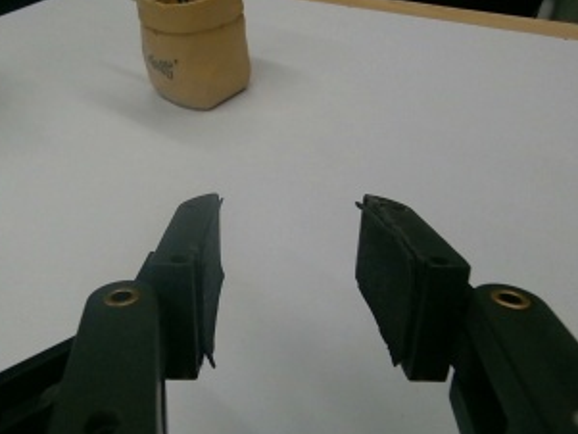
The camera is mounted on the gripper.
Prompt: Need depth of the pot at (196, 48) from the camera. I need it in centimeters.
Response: ~27.5 centimeters

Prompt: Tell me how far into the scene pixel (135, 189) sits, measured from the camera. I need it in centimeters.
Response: ~24.7 centimeters

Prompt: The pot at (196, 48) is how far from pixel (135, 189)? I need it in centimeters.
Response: ~10.5 centimeters

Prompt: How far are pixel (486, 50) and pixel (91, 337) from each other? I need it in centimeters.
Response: ~38.1 centimeters

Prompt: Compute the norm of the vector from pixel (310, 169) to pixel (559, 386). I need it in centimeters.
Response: ~20.6 centimeters

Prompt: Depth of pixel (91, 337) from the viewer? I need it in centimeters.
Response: ~5.8 centimeters

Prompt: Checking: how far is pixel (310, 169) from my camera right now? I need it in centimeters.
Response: ~25.3 centimeters

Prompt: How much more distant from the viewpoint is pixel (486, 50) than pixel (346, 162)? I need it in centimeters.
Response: ~9.6 centimeters

